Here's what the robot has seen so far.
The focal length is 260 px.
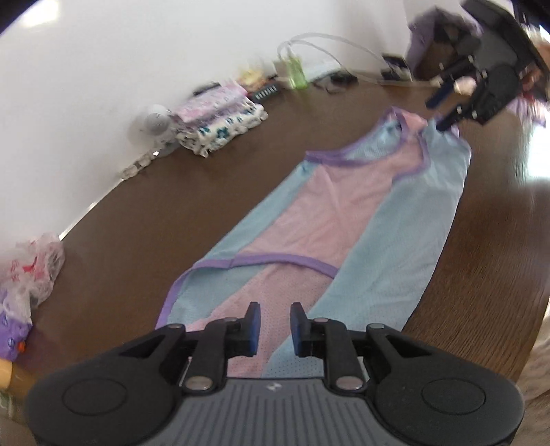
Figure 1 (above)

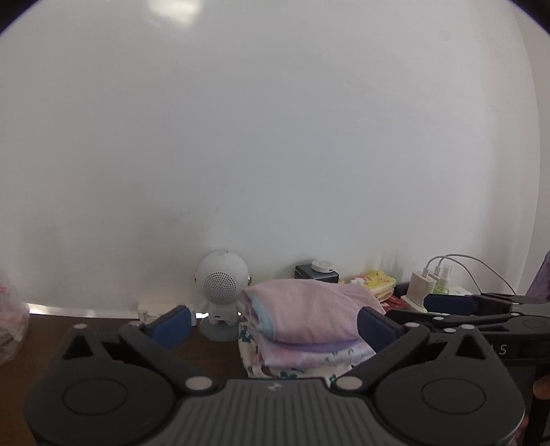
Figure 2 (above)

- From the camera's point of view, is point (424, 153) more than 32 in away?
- Nope
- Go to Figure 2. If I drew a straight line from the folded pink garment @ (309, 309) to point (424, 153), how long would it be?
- 16.7 in
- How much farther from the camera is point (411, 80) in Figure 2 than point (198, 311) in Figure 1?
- 5.6 in
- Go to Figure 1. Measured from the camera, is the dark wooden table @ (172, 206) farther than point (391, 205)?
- Yep
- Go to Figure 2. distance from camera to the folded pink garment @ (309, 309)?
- 10.1 in
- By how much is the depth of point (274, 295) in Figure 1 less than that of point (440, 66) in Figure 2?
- 6.0 in
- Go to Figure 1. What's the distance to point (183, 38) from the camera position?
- 18.2 in
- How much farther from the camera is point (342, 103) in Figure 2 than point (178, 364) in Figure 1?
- 11.8 in
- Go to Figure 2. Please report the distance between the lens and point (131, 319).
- 15.3 in
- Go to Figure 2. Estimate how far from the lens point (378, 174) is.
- 17.1 in
